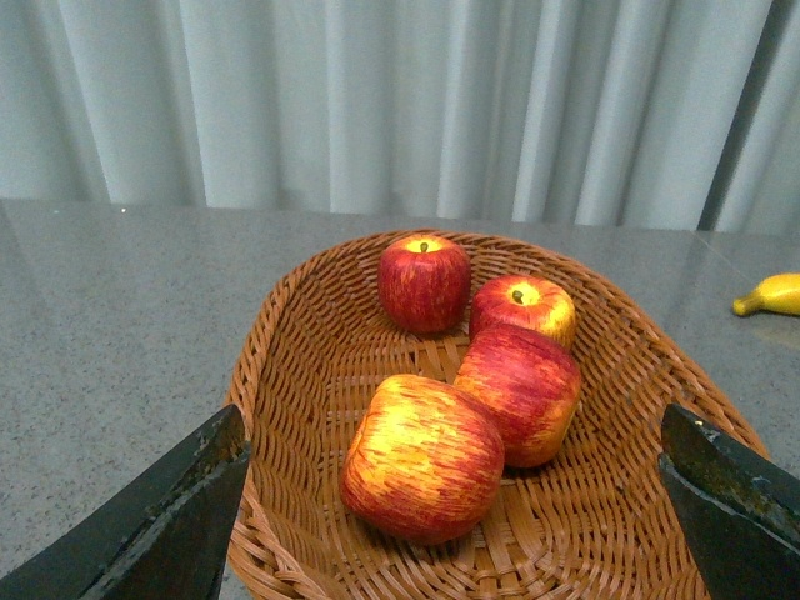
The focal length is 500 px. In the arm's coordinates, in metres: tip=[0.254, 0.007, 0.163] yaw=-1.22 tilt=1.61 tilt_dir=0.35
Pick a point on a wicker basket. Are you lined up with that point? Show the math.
Wicker basket: at (581, 525)
Where the gripper would land, going straight down: below the picture
Offset right in the picture ~ 0.084 m
Offset up in the picture ~ 0.081 m
Picture right, in the arm's axes = (cos(yaw), sin(yaw)) = (cos(-1.22), sin(-1.22)) = (0.344, -0.939)
Picture up, in the arm's axes = (-sin(yaw), cos(yaw)) = (0.939, 0.344)
Move = offset right * picture right + offset up * picture up = 0.084 * (0.344, -0.939) + 0.081 * (0.939, 0.344) = (0.105, -0.051) m
New position = tip + move = (0.254, 0.007) + (0.105, -0.051) = (0.359, -0.044) m
Length of the move = sqrt(0.105**2 + (-0.051)**2) = 0.117 m
Lined up (within 0.02 m)? 0.117 >= 0.02, so no
